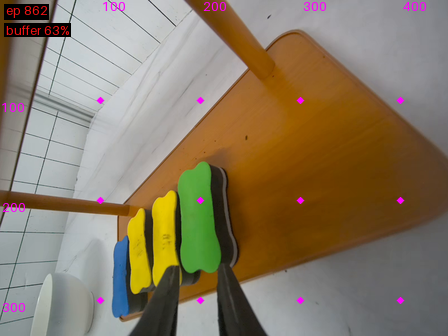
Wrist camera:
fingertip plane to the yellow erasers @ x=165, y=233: 0.06 m
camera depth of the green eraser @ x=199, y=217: 0.14 m
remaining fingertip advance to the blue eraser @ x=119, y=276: 0.07 m
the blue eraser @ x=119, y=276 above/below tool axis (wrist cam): 0.10 m down
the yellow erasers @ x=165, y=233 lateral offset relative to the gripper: 0.03 m left
